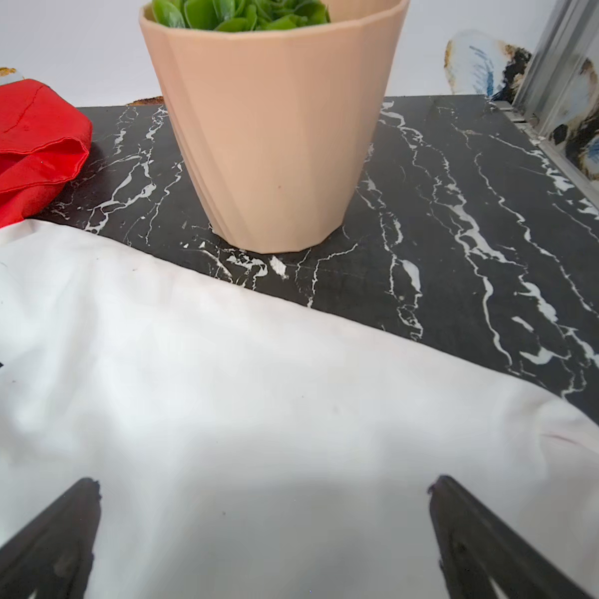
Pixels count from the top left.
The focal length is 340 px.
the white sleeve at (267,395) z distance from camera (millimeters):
162
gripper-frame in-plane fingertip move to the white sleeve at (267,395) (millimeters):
left: 1; down: 21
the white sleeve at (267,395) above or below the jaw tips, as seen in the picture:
above
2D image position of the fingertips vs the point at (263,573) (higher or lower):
higher
